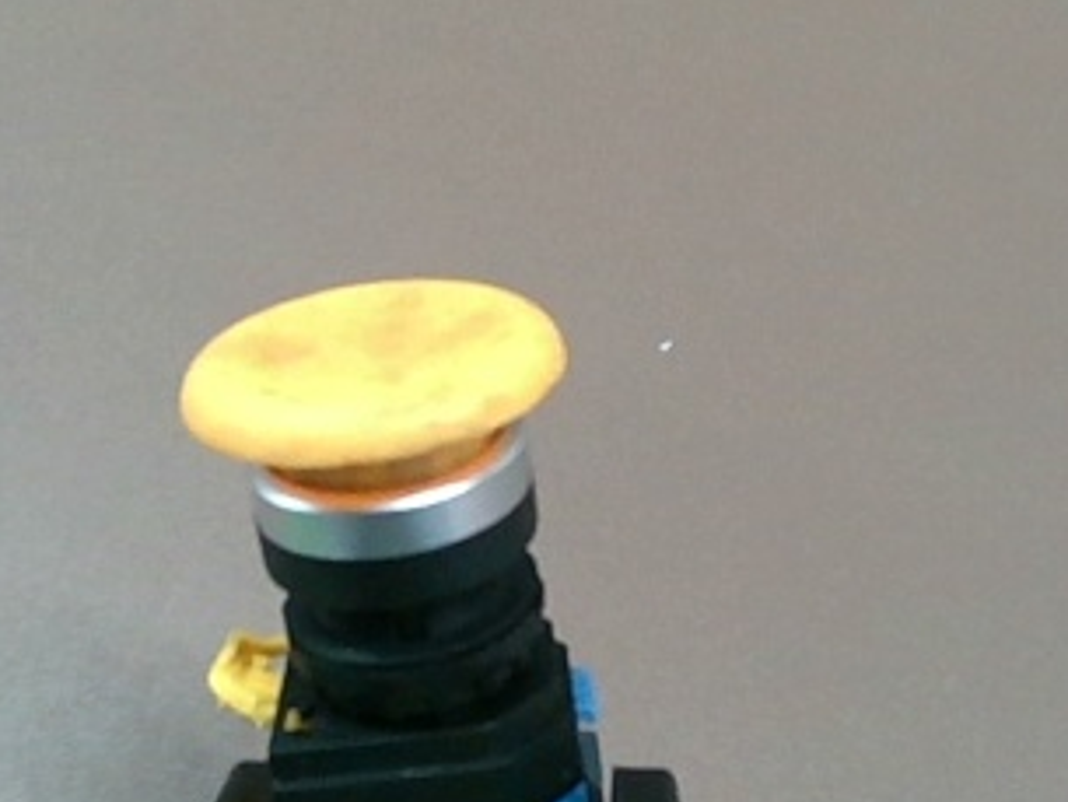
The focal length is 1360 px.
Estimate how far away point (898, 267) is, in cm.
29.8
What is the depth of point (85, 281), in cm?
31.0
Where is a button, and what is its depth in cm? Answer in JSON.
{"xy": [376, 383], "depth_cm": 12.6}
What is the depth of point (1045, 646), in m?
0.24
